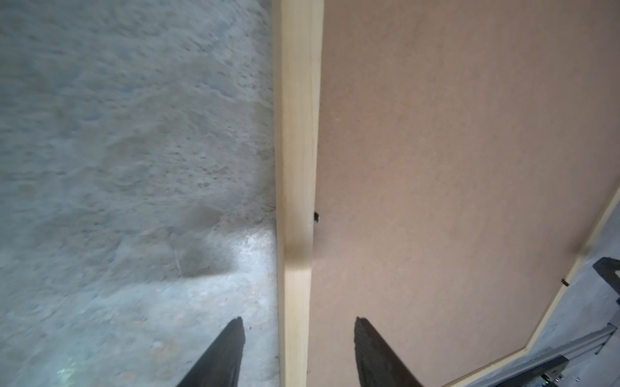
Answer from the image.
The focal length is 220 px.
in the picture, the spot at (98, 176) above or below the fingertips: Above
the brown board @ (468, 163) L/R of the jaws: Right
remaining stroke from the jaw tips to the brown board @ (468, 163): 72 millimeters
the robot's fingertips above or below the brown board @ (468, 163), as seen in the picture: Below
